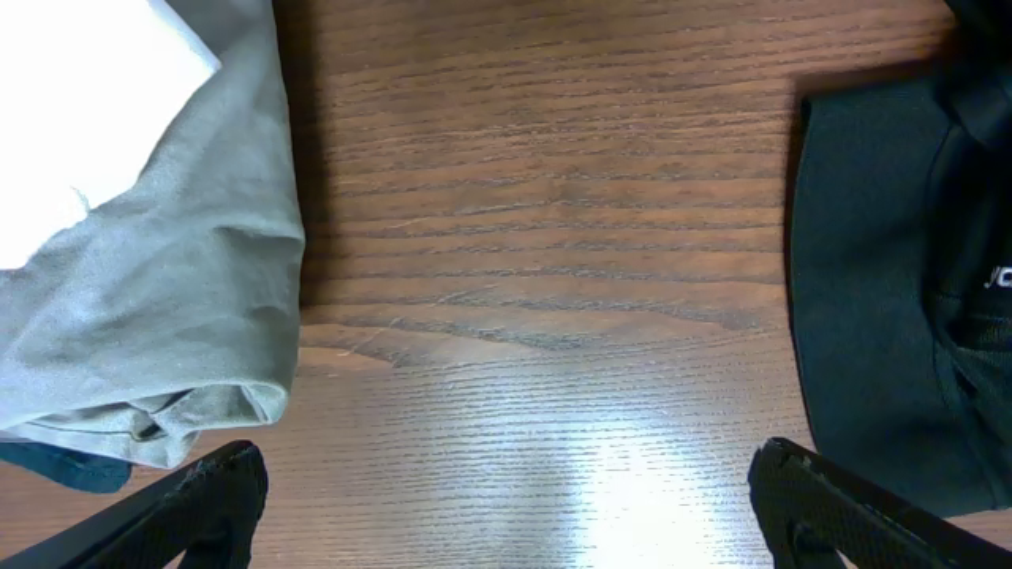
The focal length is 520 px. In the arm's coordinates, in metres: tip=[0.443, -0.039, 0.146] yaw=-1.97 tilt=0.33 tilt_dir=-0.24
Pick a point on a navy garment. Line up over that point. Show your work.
Navy garment: pixel (89, 473)
Where the gripper would land: (524, 315)
Error right in the picture ≈ -0.211 m
Error up in the picture ≈ -0.080 m
Picture right, in the arm's axes = (cos(yaw), sin(yaw)) = (cos(-1.97), sin(-1.97)) = (-0.389, -0.921)
Picture up, in the arm's axes = (-sin(yaw), cos(yaw)) = (0.921, -0.389)
Move = error right × picture right + error up × picture up = -0.211 × (-0.389, -0.921) + (-0.080) × (0.921, -0.389) = (0.008, 0.225) m
Target = tip + move = (0.443, -0.039) + (0.008, 0.225) = (0.451, 0.186) m
Distance to move = √(0.008² + 0.225²) = 0.225 m
Already lined up (within 0.02 m)? 0.225 ≥ 0.02, so no
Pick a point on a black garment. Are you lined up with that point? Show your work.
Black garment: pixel (902, 220)
Where the gripper would land: (524, 315)
Error right in the picture ≈ 0.168 m
Error up in the picture ≈ 0.049 m
Picture right, in the arm's axes = (cos(yaw), sin(yaw)) = (cos(-1.97), sin(-1.97)) = (-0.389, -0.921)
Picture up, in the arm's axes = (-sin(yaw), cos(yaw)) = (0.921, -0.389)
Move = error right × picture right + error up × picture up = 0.168 × (-0.389, -0.921) + 0.049 × (0.921, -0.389) = (-0.020, -0.174) m
Target = tip + move = (0.443, -0.039) + (-0.020, -0.174) = (0.423, -0.213) m
Distance to move = √((-0.020)² + (-0.174)²) = 0.175 m
Lined up (within 0.02 m)? 0.175 ≥ 0.02, so no
